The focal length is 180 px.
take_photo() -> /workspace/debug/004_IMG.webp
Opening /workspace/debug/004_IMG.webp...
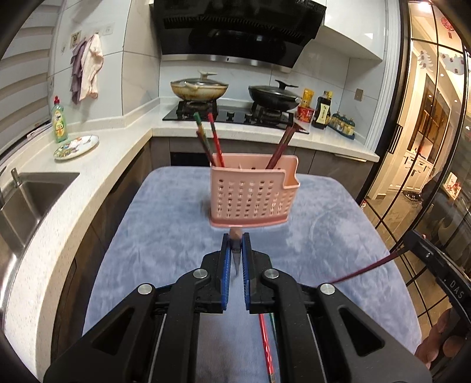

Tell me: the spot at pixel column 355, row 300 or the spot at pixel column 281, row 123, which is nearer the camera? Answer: From the camera's viewpoint, the closer of the spot at pixel column 355, row 300 and the spot at pixel column 281, row 123 is the spot at pixel column 355, row 300.
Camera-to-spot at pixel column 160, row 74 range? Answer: The spot at pixel column 160, row 74 is at a depth of 100.5 centimetres.
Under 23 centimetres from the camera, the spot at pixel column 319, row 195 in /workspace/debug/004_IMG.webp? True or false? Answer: False
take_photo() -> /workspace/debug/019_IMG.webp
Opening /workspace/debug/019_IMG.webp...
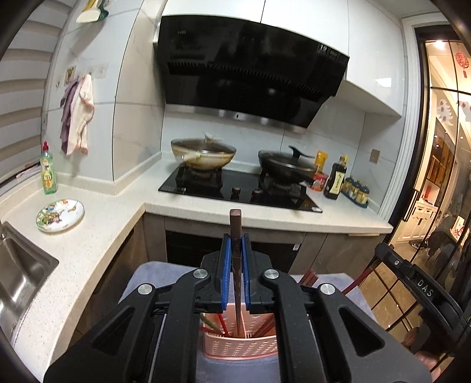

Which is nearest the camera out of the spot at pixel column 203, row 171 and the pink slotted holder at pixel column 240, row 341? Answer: Of the spot at pixel column 203, row 171 and the pink slotted holder at pixel column 240, row 341, nearest the camera position is the pink slotted holder at pixel column 240, row 341.
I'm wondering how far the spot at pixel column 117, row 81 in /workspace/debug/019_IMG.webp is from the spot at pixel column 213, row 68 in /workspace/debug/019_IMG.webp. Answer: Measured point to point, the spot at pixel column 213, row 68 in /workspace/debug/019_IMG.webp and the spot at pixel column 117, row 81 in /workspace/debug/019_IMG.webp are 47.6 centimetres apart.
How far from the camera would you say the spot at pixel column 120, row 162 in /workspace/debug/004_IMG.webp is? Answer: The spot at pixel column 120, row 162 in /workspace/debug/004_IMG.webp appears at a camera distance of 44.4 centimetres.
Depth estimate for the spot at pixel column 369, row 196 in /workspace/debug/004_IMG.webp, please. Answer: The spot at pixel column 369, row 196 in /workspace/debug/004_IMG.webp lies at roughly 205.4 centimetres from the camera.
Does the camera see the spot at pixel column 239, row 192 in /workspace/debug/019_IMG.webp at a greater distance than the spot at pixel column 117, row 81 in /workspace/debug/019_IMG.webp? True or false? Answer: True
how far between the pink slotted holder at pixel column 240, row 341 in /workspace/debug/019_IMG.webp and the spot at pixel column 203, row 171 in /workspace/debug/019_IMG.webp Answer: From the pink slotted holder at pixel column 240, row 341 in /workspace/debug/019_IMG.webp to the spot at pixel column 203, row 171 in /workspace/debug/019_IMG.webp it is 78.6 centimetres.
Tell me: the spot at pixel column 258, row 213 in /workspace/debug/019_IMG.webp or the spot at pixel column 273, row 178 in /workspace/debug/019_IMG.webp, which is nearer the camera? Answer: Between the spot at pixel column 258, row 213 in /workspace/debug/019_IMG.webp and the spot at pixel column 273, row 178 in /workspace/debug/019_IMG.webp, the one closer to the camera is the spot at pixel column 258, row 213 in /workspace/debug/019_IMG.webp.
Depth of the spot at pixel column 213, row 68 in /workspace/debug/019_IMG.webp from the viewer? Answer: The distance from the camera to the spot at pixel column 213, row 68 in /workspace/debug/019_IMG.webp is 73.7 centimetres.
